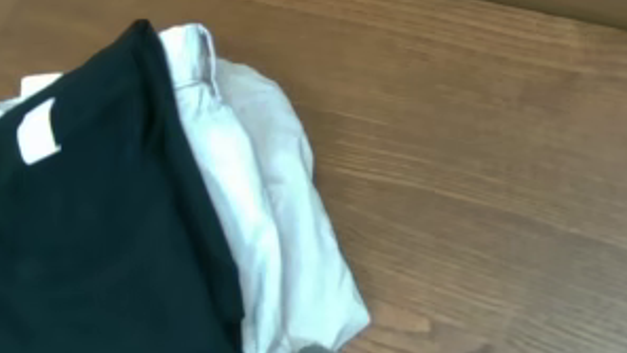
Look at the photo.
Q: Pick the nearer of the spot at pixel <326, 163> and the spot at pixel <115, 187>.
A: the spot at pixel <115, 187>
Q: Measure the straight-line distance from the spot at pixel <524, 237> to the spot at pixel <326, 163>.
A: 15.1 centimetres
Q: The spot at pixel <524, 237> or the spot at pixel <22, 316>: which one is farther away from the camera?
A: the spot at pixel <524, 237>
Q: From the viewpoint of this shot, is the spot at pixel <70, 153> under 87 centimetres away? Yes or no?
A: yes
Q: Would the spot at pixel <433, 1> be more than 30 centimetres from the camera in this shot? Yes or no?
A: yes
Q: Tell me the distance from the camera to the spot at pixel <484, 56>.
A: 52.6 centimetres
